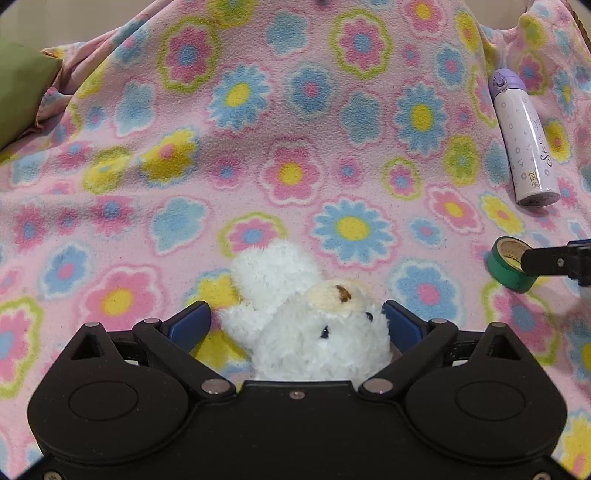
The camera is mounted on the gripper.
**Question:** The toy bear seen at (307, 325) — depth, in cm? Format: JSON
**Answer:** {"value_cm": 10}

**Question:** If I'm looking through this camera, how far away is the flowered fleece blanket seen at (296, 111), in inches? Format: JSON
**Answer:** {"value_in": 9}

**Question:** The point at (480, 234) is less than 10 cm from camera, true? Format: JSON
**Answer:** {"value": false}

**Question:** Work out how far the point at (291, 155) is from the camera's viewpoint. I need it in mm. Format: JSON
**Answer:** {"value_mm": 246}

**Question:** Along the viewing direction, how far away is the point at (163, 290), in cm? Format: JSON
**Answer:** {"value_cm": 15}

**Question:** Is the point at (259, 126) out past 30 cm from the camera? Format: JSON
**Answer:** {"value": false}

